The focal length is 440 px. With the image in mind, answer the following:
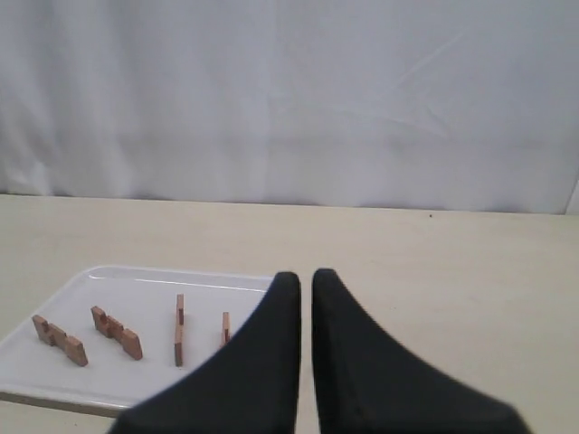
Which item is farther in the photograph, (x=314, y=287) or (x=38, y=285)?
(x=38, y=285)

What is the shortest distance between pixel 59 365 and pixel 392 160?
1.646ft

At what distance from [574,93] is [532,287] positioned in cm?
27.8

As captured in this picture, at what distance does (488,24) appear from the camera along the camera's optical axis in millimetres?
579

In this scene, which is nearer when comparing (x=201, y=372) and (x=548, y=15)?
(x=201, y=372)

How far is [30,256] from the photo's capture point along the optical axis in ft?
1.968

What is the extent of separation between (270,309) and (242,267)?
0.478m

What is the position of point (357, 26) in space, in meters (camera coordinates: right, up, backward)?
(0.093, 0.233, -0.604)

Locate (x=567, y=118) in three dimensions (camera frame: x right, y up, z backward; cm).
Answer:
(38.2, 11.1, -61.6)

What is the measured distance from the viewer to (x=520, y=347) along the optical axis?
16.77 inches

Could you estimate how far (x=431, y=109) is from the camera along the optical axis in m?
0.638

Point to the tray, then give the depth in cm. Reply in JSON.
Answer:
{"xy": [135, 286], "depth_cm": 52.8}

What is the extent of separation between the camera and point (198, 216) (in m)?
0.703

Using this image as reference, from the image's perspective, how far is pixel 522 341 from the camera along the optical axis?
43.4 cm

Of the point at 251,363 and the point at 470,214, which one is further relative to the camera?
the point at 470,214

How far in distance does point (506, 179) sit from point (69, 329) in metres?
0.607

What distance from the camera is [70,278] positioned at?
0.547 meters

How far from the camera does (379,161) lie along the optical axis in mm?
683
